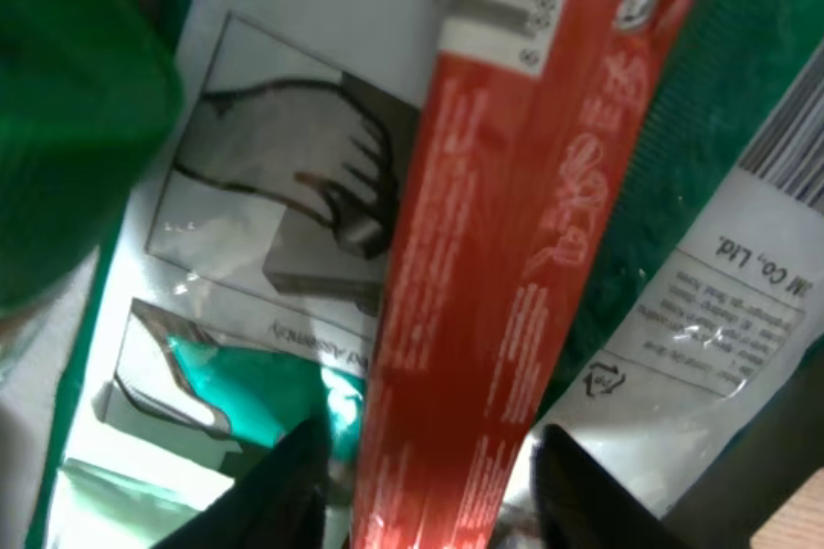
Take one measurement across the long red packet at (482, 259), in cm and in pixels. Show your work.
True size ≈ 2.7 cm
Endpoints: (397, 228), (578, 295)
Size in the image = √((578 - 397)² + (295 - 228)²) = 193 px
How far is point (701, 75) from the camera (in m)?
0.072
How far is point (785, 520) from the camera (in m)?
0.111
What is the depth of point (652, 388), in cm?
9.8
